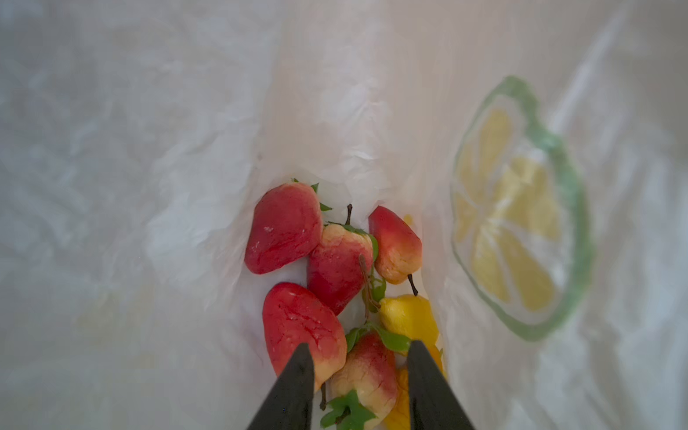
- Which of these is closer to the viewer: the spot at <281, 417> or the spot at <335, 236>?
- The spot at <281, 417>
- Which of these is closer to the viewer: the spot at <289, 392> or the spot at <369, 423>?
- The spot at <289, 392>
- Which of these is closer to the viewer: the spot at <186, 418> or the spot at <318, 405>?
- The spot at <186, 418>
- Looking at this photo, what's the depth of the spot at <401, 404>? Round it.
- Around 25 centimetres
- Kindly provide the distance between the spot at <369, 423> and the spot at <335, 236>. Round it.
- Around 13 centimetres
